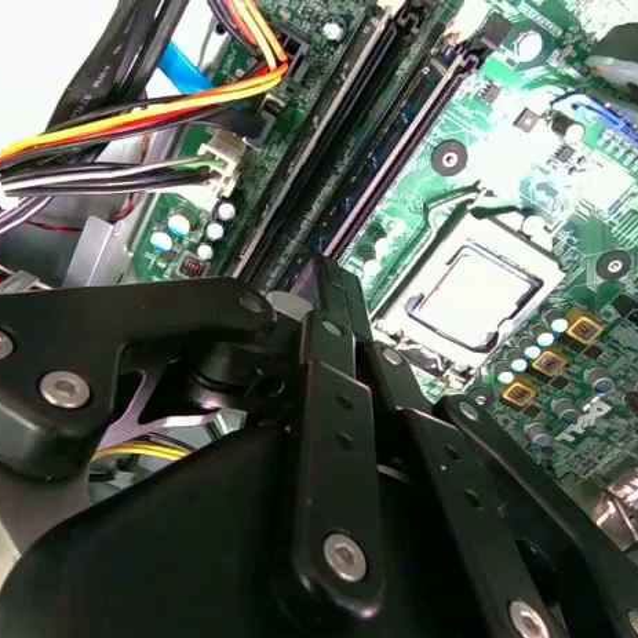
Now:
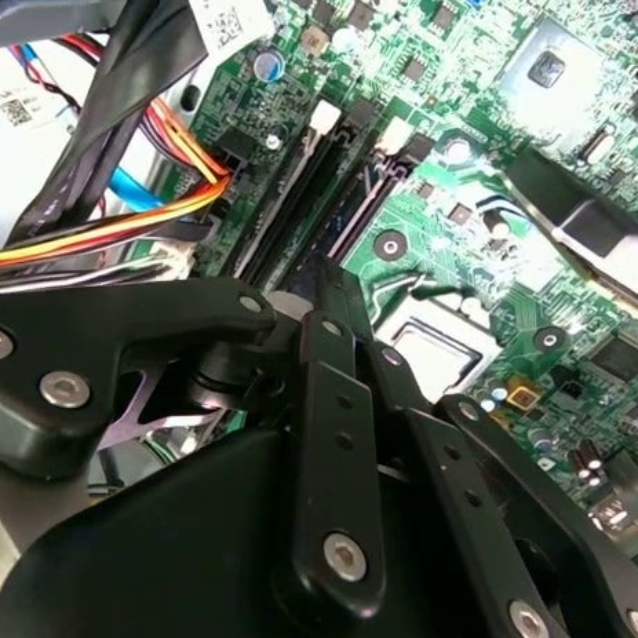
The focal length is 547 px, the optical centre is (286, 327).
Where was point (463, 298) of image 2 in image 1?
[525, 217]
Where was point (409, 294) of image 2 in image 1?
[468, 212]
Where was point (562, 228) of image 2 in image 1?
out of view
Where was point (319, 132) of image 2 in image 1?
[387, 13]
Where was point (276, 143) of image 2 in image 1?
[335, 33]
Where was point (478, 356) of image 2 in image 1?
[538, 283]
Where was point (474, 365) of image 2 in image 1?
[533, 294]
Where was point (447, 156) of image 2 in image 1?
[516, 52]
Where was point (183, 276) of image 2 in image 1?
[228, 189]
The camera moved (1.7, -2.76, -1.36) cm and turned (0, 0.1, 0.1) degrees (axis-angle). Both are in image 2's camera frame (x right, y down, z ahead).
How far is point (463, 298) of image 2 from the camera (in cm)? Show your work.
Same point in image 1: (525, 217)
Lens distortion: small
With the camera's turn undone = (525, 217) rotated by (0, -0.1, -0.1) degrees = (524, 217)
Parallax in y = 217 - 298 = -81 px
Pixels from centre = 217 - 327 = -110 px
Depth = (focal length * move down - pixels from centre * move ahead) / parallax = (547 * (-2.76) - (-110) * (-1.36)) / (-81) = (-1509.72 - 149.6) / (-81) = -1659.32 / (-81) = 20.5 cm
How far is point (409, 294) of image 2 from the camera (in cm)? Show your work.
Same point in image 1: (468, 212)
Lens distortion: small
With the camera's turn undone = (468, 212) rotated by (0, -0.1, -0.1) degrees = (467, 212)
Parallax in y = 212 - 294 = -82 px
Pixels from centre = 212 - 327 = -115 px
Depth = (focal length * move down - pixels from centre * move ahead) / parallax = (547 * (-2.76) - (-115) * (-1.36)) / (-82) = (-1509.72 - 156.4) / (-82) = -1666.12 / (-82) = 20.3 cm
